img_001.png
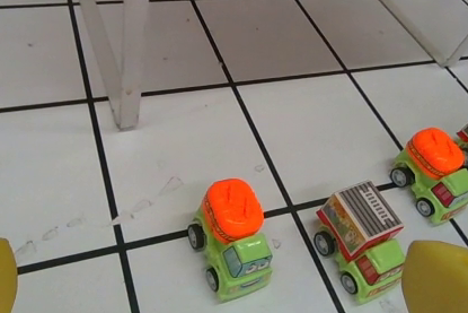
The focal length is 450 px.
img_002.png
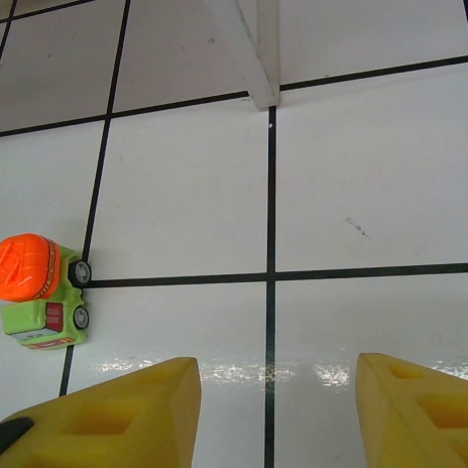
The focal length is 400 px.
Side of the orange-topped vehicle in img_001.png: right.
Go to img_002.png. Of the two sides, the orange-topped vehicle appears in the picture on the left.
